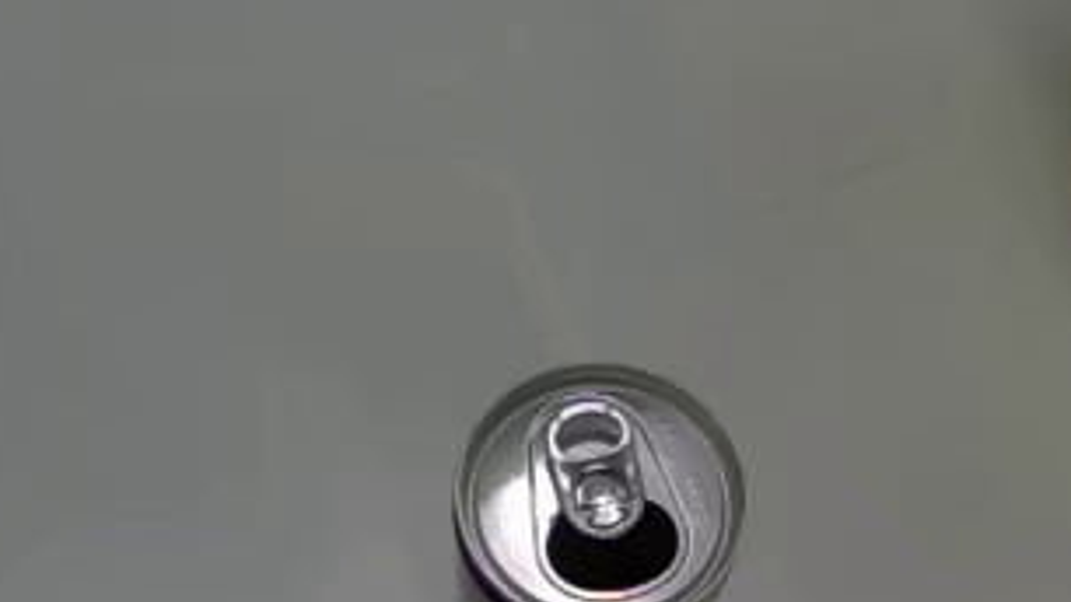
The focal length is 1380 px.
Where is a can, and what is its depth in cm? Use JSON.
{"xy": [589, 537], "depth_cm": 23.7}
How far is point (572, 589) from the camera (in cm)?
23.3
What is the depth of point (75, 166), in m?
0.361
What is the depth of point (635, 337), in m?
0.367
